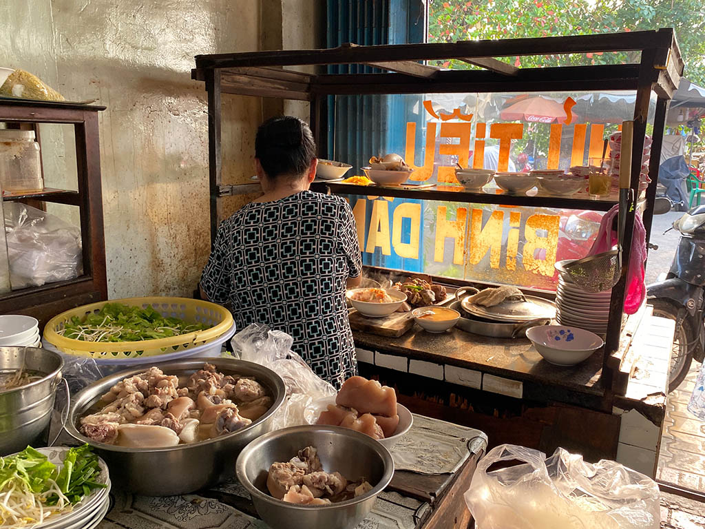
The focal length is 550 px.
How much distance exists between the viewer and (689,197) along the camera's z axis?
20.0 feet

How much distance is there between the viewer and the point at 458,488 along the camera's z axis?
4.53 ft

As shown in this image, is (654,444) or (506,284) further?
(506,284)

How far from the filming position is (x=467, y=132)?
3.78 m

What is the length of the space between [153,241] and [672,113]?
17.6ft

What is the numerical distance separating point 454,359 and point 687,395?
8.90 ft

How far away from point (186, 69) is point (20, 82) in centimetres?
157

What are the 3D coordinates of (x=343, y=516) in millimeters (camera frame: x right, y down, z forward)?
(-17, 470, 1021)

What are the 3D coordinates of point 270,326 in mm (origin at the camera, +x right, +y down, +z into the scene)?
(-331, 253, 2223)

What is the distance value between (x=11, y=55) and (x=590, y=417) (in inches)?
117

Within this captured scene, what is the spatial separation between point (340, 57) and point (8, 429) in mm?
1952

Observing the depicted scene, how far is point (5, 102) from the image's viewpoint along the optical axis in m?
1.81

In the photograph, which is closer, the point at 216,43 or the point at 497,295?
the point at 497,295

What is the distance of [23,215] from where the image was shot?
2.09m

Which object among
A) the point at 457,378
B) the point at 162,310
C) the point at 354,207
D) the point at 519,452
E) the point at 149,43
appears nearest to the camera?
the point at 519,452

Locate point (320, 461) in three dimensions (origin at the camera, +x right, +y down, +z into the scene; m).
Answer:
(-0.07, 0.44, 1.23)

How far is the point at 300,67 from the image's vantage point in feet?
13.3

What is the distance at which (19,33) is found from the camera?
246 cm

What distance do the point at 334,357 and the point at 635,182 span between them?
1.38 metres

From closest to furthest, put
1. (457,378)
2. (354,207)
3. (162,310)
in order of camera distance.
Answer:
(162,310) < (457,378) < (354,207)

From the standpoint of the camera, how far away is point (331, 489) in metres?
1.12

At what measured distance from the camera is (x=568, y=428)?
2.41 m

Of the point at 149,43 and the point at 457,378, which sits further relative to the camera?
the point at 149,43
